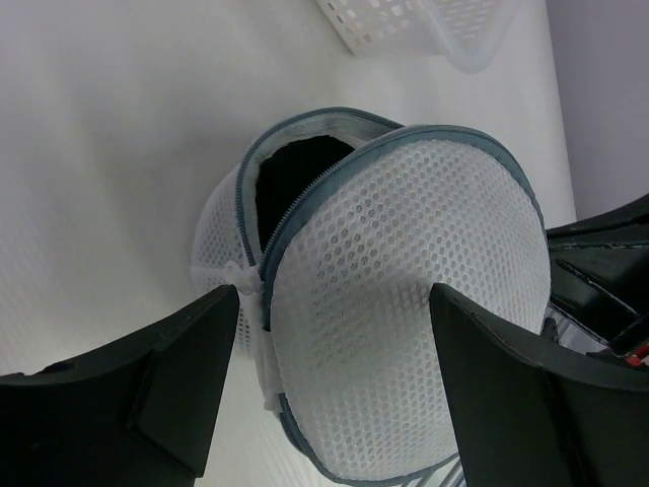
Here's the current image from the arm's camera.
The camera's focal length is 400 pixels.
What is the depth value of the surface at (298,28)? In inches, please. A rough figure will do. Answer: 11
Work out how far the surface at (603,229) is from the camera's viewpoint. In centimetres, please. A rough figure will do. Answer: 21
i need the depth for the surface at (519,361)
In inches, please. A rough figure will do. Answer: 3
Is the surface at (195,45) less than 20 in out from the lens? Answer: Yes.
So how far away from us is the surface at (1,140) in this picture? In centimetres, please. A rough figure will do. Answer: 18
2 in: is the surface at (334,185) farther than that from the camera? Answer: Yes.
